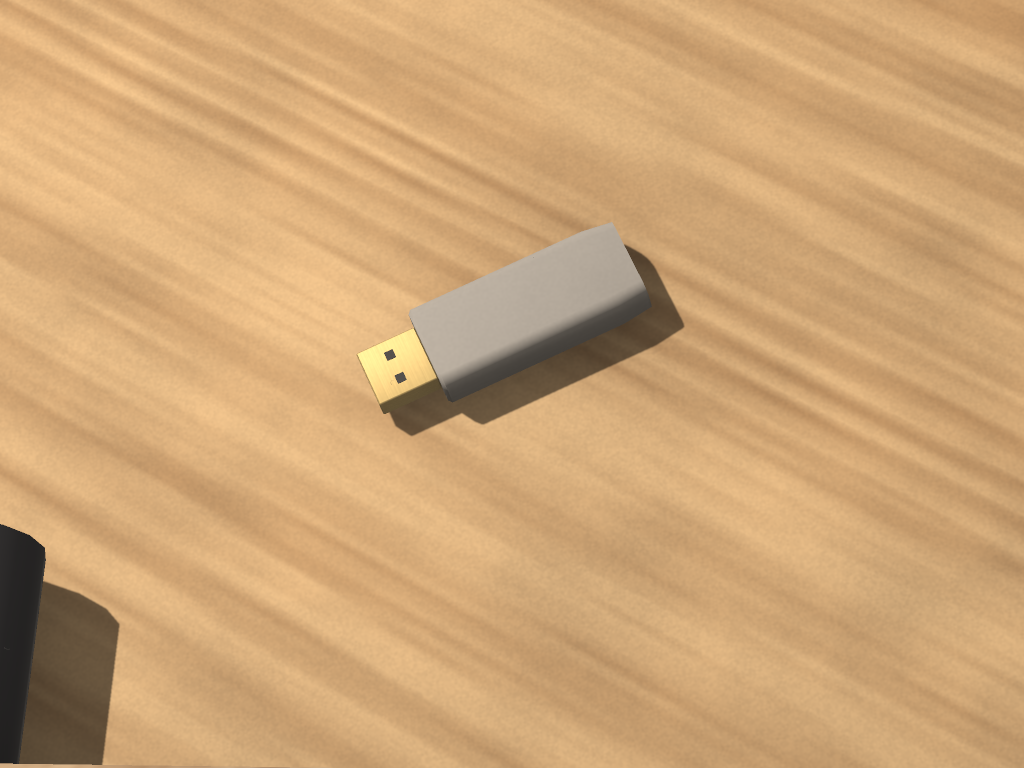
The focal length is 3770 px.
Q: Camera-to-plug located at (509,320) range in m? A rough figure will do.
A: Around 0.70 meters.
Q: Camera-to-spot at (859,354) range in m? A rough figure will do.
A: Around 0.69 meters.
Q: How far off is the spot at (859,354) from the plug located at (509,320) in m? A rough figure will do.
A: Around 0.06 meters.
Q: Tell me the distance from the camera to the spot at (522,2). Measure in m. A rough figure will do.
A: Around 0.74 meters.
